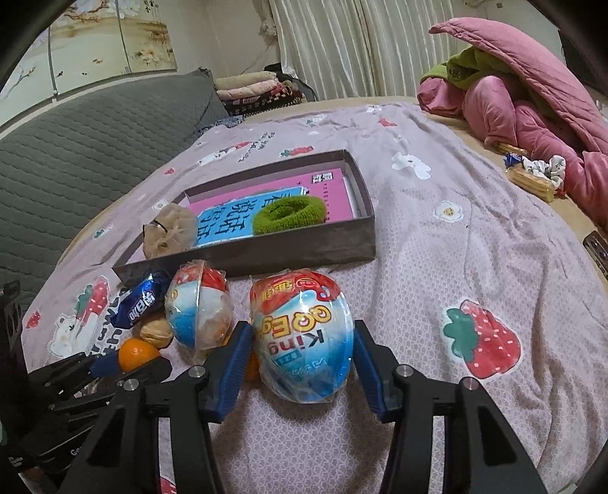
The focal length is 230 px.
1. If the camera's axes are x right, y down, z forward, what are the coordinates of the toy egg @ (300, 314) relative to the camera, in inches?
(0.0, 0.8, 3.9)
